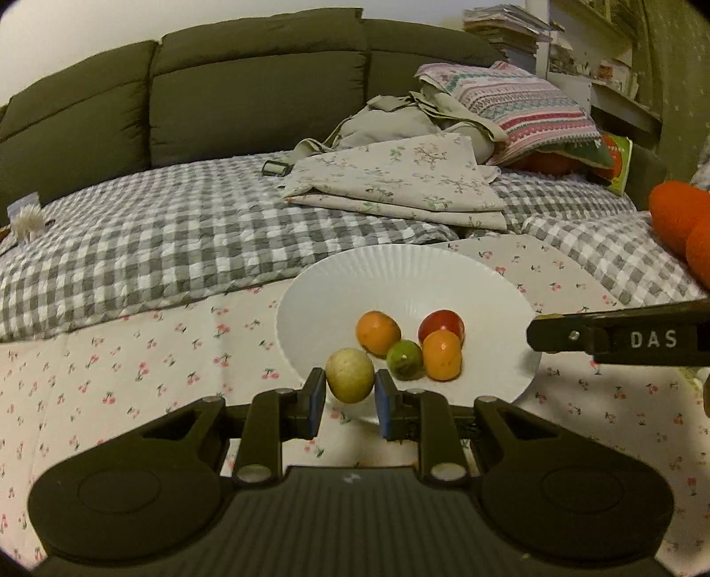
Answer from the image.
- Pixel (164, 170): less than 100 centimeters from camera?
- Yes
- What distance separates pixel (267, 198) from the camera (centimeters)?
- About 42.2 centimeters
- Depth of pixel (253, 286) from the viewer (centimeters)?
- About 34.3 centimeters
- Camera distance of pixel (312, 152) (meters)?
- About 0.652 meters
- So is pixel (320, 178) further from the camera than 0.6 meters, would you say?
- No
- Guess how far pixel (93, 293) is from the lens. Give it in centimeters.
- About 29.2 centimeters
